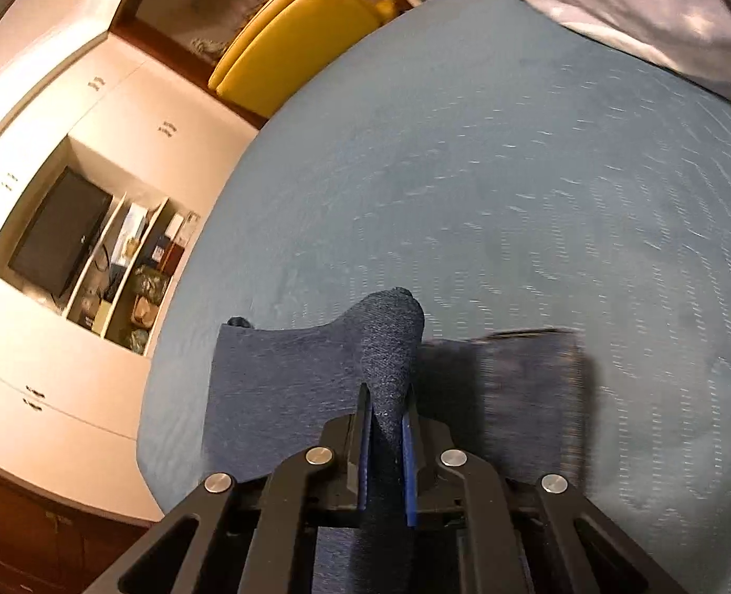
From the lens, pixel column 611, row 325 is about 0.130 meters away.
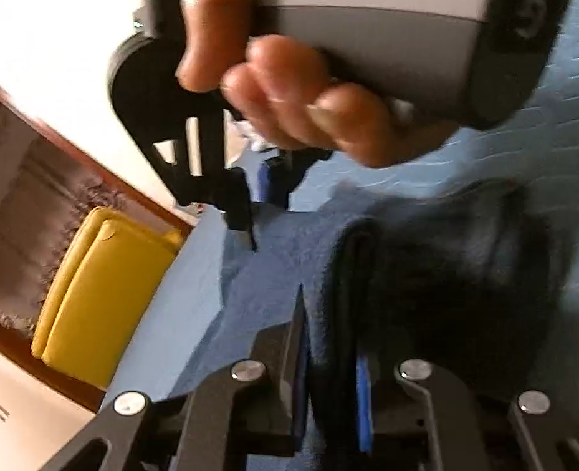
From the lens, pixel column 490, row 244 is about 0.170 meters away.
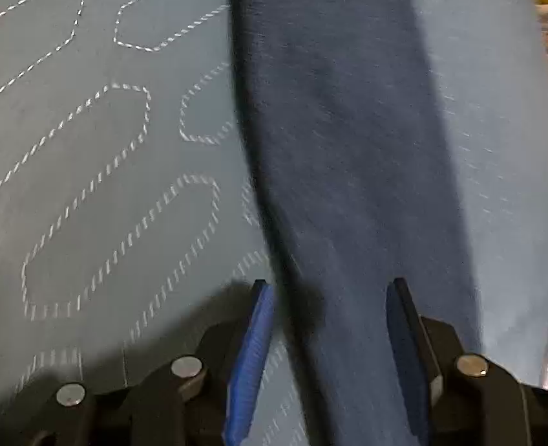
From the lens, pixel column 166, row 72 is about 0.110 meters away.
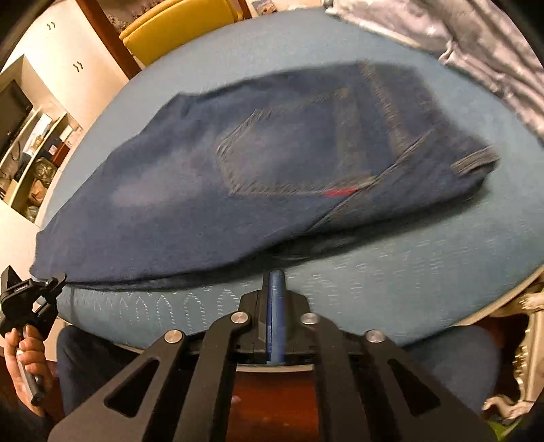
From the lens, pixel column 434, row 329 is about 0.104 meters away.
